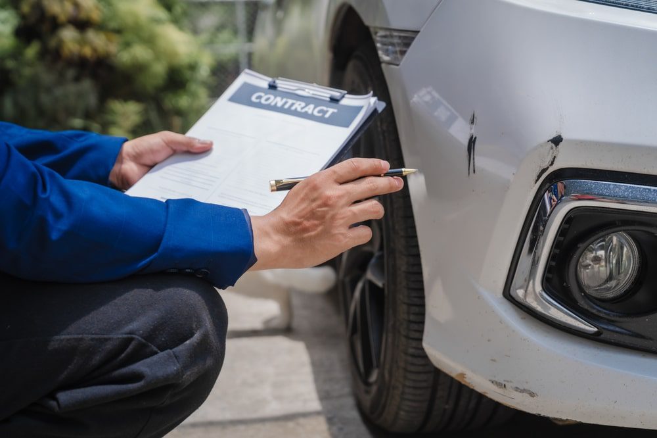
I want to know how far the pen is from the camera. Roughly 109.8 cm.
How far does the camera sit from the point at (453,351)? Approximately 107.2 cm.
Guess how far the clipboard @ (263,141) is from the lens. Roughly 120.3 cm.
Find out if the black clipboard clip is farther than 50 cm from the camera yes
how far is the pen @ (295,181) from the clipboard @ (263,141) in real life Looks like 12.2 cm.
